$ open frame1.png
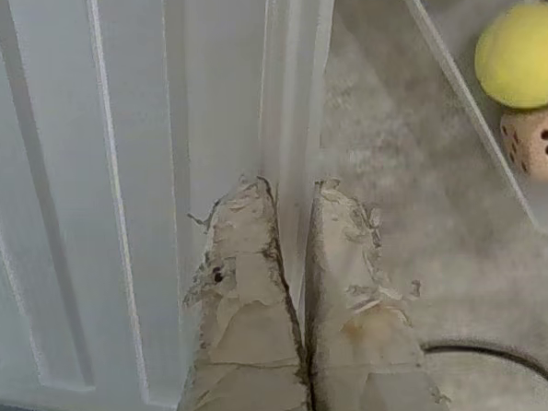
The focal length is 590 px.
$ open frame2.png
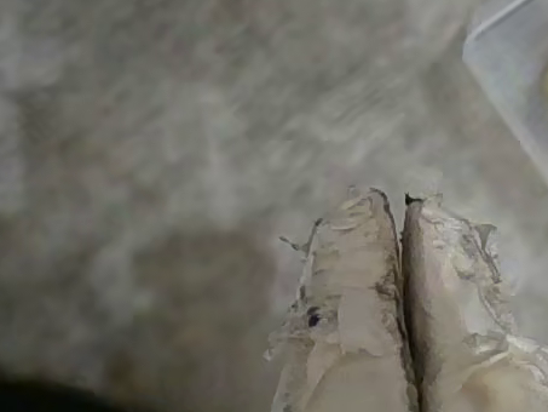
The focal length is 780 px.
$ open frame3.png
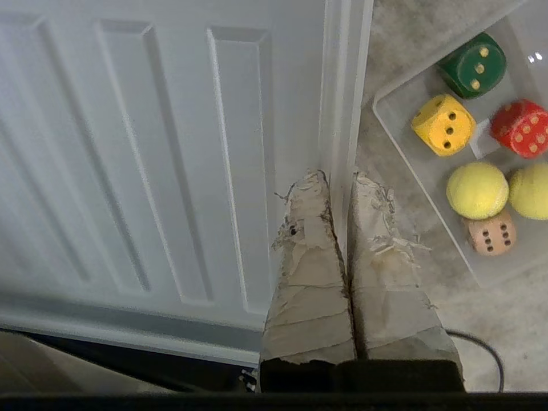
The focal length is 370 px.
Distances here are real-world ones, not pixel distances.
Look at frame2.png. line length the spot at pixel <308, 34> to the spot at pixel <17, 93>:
16.8 centimetres
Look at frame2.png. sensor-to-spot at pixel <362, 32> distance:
42.8 centimetres
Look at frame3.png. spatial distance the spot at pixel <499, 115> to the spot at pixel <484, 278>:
22.5 centimetres
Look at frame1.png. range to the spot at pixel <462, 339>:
50.6 centimetres
